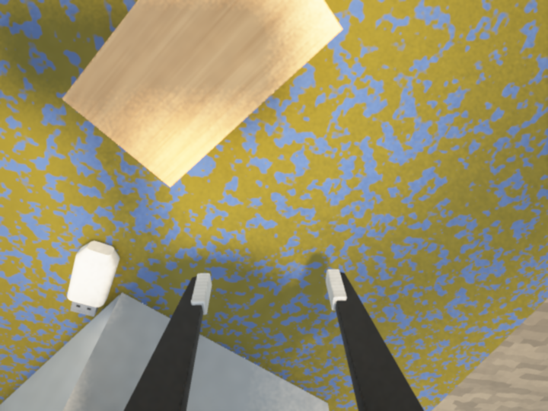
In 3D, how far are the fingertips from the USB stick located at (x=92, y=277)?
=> 84 mm
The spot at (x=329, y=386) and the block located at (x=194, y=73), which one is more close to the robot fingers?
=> the block located at (x=194, y=73)
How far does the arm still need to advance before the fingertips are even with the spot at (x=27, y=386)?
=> 6 mm
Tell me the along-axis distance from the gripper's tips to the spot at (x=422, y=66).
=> 21 mm
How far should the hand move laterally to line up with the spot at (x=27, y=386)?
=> 153 mm to the left
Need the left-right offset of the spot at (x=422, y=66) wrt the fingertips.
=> 56 mm to the right
